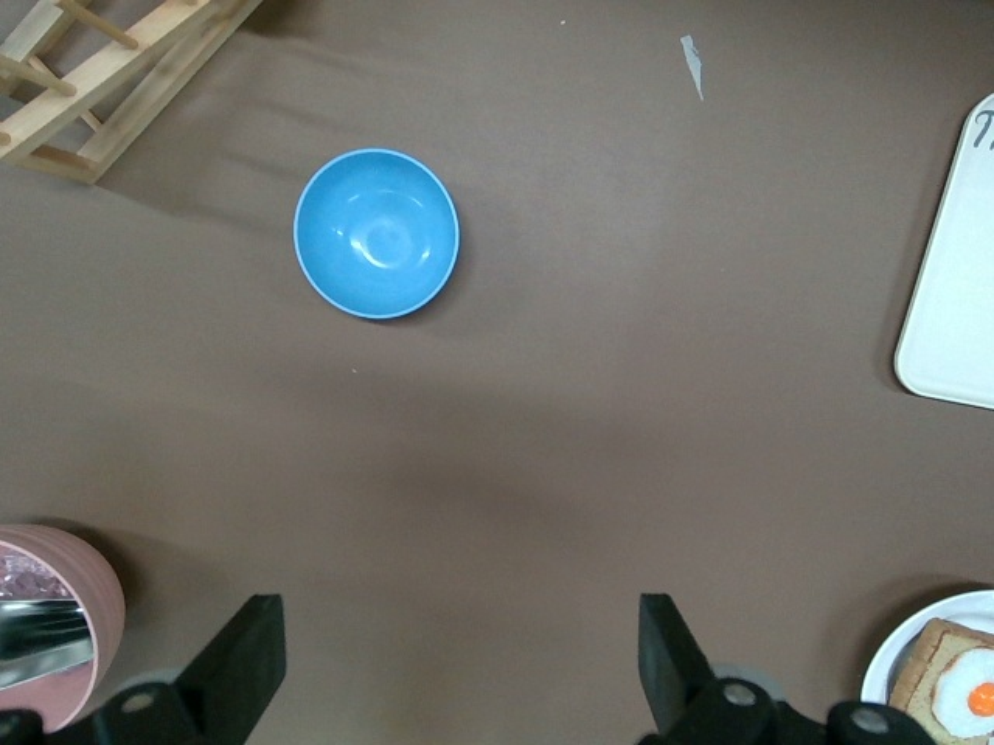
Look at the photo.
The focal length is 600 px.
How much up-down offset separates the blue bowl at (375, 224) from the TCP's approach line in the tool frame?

up by 164 mm

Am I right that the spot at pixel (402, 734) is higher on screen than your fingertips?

no

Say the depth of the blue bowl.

517 mm

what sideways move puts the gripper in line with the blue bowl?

left by 99 mm

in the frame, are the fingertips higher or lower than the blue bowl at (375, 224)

lower

